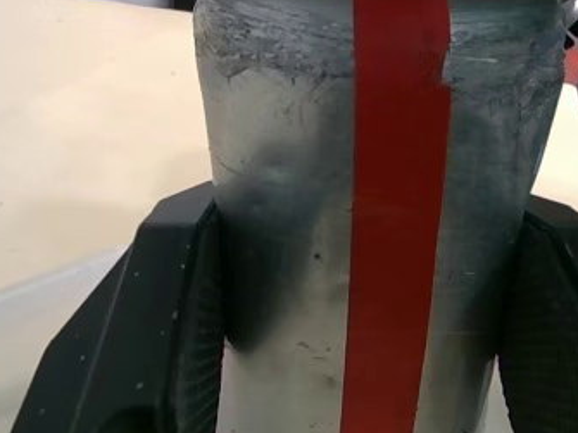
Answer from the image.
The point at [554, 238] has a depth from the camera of 8 centimeters.
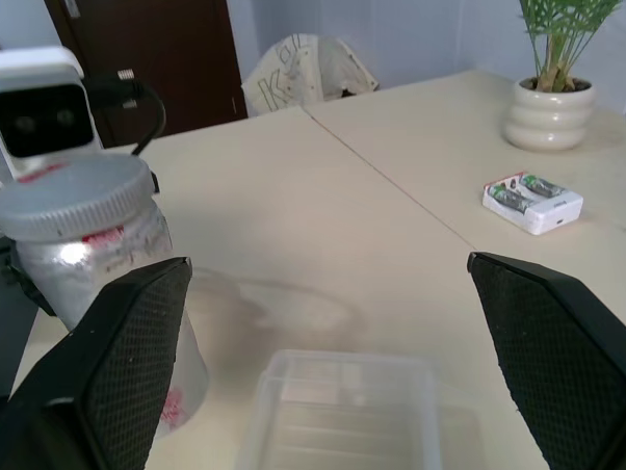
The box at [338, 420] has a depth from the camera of 26 centimeters.
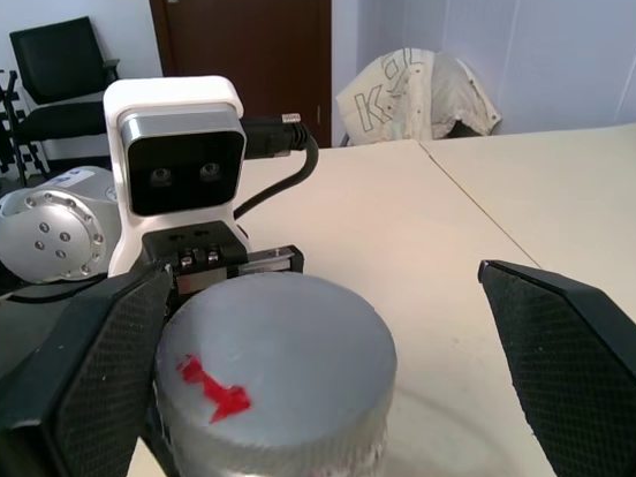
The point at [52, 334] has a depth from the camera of 6 centimeters.
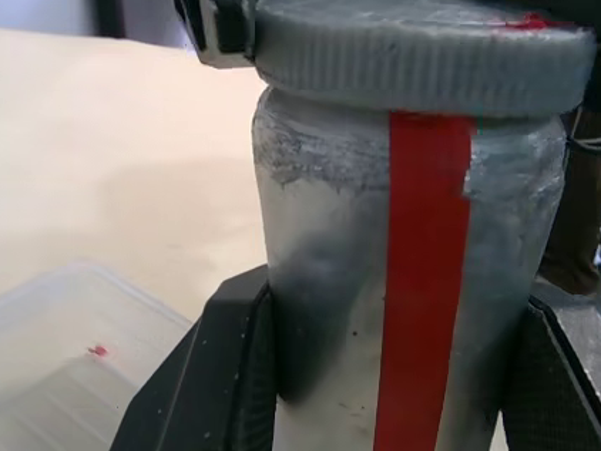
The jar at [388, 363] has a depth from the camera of 7 centimeters.
